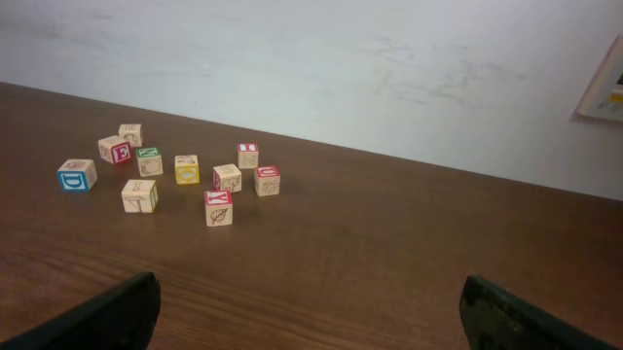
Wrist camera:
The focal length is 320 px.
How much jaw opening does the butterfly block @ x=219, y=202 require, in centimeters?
Somewhere near 3.0 cm.
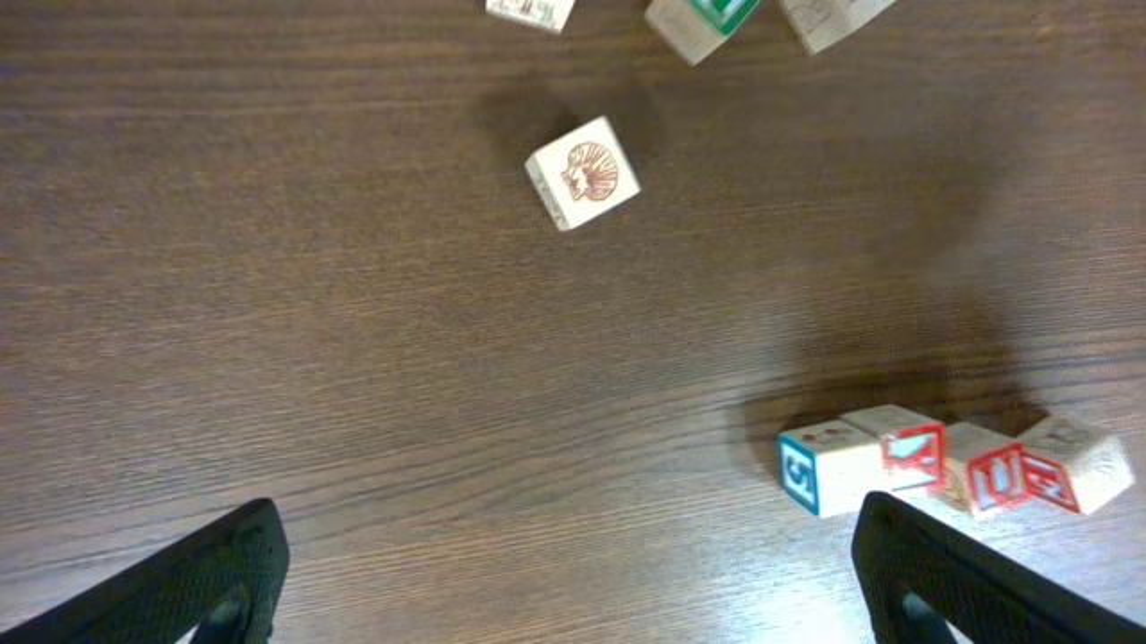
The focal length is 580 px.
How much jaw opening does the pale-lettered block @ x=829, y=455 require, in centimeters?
Somewhere near 4.4 cm.
